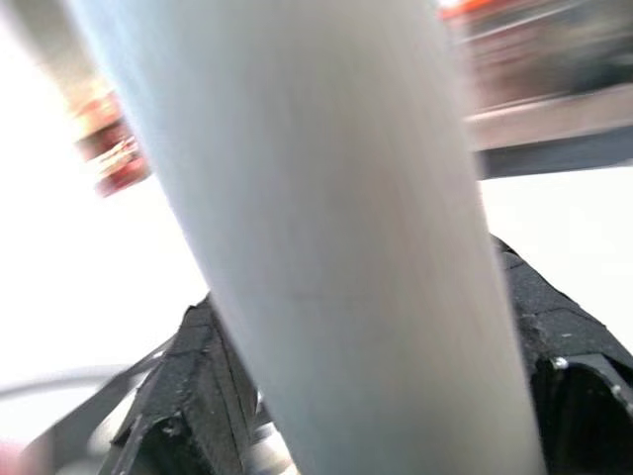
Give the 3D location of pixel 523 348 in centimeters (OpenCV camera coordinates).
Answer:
(3.1, 1.8, 6.0)

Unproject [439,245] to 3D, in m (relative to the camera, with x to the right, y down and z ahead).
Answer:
(0.017, 0.002, 0.055)

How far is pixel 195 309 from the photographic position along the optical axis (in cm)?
7.8

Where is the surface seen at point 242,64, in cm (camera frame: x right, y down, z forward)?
(-0.8, -1.9, 4.5)

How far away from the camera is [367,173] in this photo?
1.95 inches

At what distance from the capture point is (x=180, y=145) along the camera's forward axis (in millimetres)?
49

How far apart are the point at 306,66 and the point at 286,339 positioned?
3.5cm

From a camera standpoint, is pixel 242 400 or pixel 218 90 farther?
pixel 242 400

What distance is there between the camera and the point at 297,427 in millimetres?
61

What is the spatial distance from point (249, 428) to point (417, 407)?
0.110ft

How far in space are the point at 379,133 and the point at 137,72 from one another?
0.029 m

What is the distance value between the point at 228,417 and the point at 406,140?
0.052 meters

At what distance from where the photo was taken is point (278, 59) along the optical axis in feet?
0.147

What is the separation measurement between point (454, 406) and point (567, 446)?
0.018 meters

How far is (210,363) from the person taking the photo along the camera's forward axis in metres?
0.065

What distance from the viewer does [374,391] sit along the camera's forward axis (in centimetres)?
5.5

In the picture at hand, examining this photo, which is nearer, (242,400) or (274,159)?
(274,159)

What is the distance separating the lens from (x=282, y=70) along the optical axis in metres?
0.045

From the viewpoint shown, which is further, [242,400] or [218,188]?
[242,400]

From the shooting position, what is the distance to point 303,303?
5.4 cm
